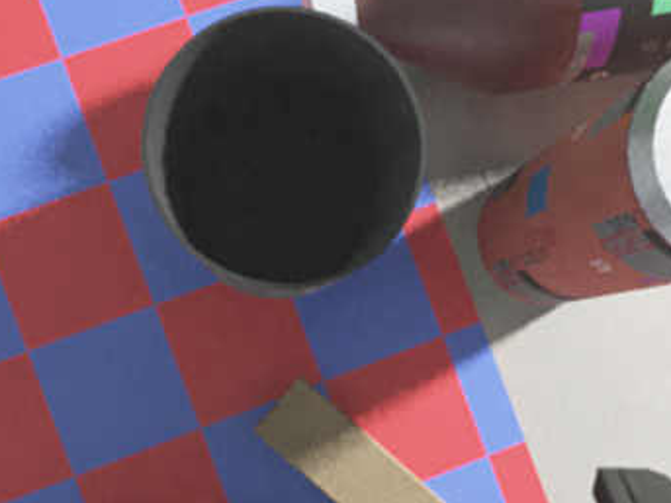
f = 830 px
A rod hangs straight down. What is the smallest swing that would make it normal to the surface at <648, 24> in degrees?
51 degrees.
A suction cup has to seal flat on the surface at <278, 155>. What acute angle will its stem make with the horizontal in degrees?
90 degrees.
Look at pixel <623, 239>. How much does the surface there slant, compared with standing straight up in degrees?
0 degrees.
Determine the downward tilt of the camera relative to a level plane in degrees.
81 degrees.
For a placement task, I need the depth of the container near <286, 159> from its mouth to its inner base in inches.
3.1 inches.
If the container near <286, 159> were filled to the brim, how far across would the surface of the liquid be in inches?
2.9 inches.
